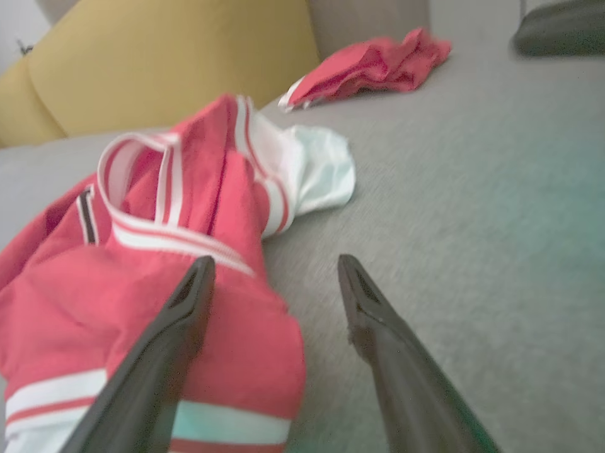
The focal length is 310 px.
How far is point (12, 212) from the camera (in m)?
0.547
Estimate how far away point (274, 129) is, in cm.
22.9
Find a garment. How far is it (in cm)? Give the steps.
Location: (379, 63)
Opposite edges: (357, 43), (367, 88)
Apparent size = √((367 − 357)² + (88 − 43)²) = 46 px
Physical size ≈ 4.8 cm
Depth = focal length × physical size / apparent size = 310 × 4.8 / 46 = 32.3 cm
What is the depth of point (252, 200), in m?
0.167
